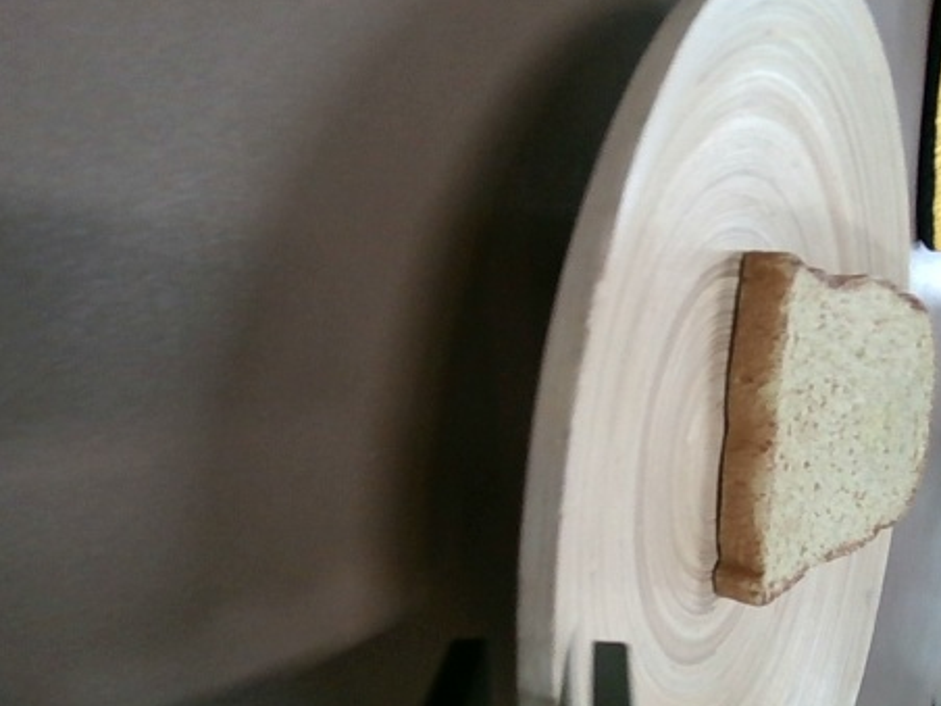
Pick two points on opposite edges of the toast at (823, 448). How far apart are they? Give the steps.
Actual size ~ 10.7 cm
Edge pixels: (814, 566), (838, 276)
Apparent size = sqrt((838 - 814)**2 + (566 - 276)**2) = 291 px
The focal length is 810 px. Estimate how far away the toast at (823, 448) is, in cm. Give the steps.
Distance = focal length * actual size / apparent size = 810 * 10.7 / 291 = 29.8 cm
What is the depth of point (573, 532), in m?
0.139
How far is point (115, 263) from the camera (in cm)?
10.7
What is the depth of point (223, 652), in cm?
12.8
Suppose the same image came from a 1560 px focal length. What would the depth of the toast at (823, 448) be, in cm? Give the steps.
Distance = focal length * actual size / apparent size = 1560 * 10.7 / 291 = 57.4 cm
